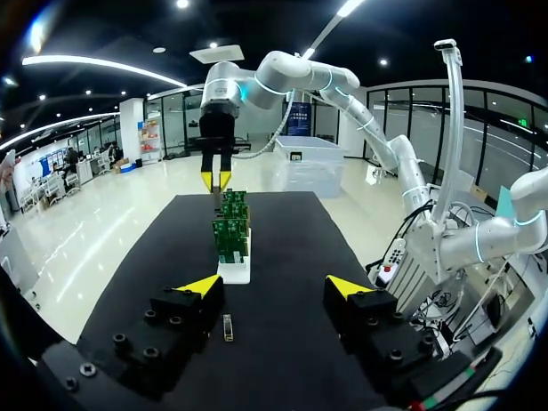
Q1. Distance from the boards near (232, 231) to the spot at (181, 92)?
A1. Approximately 21.1 ft

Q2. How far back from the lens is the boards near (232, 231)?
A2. Approximately 1.2 ft

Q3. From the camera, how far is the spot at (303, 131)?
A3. Approximately 16.3 ft

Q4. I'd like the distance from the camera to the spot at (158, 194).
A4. Approximately 9.6 ft

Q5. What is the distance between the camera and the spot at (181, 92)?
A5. Approximately 15.5 ft

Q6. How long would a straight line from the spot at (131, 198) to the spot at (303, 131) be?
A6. Approximately 15.1 ft

